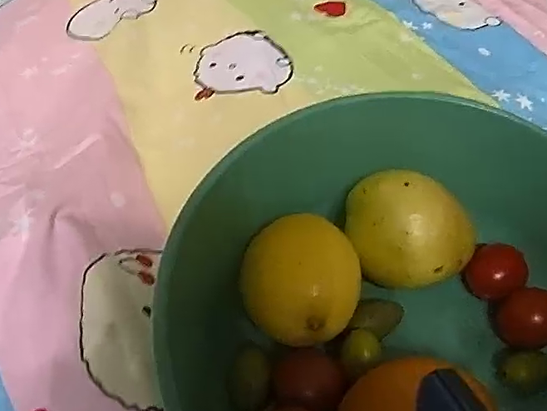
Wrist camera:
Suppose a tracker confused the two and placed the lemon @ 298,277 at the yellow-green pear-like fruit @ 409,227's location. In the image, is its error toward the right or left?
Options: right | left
right
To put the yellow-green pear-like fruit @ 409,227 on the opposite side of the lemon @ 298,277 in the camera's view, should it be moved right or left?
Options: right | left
left
